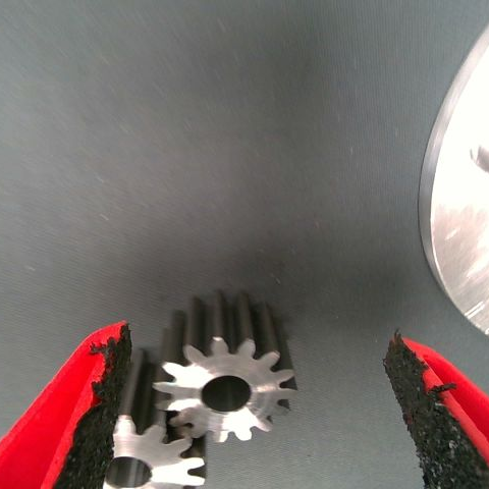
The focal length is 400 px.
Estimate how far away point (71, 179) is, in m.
0.114
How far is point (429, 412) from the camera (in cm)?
7.9
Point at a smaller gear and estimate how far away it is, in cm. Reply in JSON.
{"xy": [226, 387], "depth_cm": 12.3}
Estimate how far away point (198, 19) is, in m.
0.098
